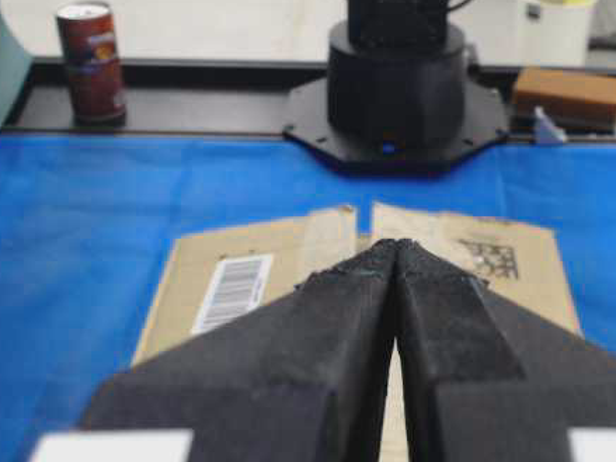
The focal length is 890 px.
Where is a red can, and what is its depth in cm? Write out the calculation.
Location: (91, 59)
Opposite edges: (65, 70), (119, 61)
Apparent span = √((119 − 65)² + (70 − 61)²) = 55 px
Actual span ≈ 5.3 cm
Distance = focal length × actual span / apparent span = 890 × 5.3 / 55 = 85.8 cm
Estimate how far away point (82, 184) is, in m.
0.769
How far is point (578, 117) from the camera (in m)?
0.858
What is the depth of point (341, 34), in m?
0.789
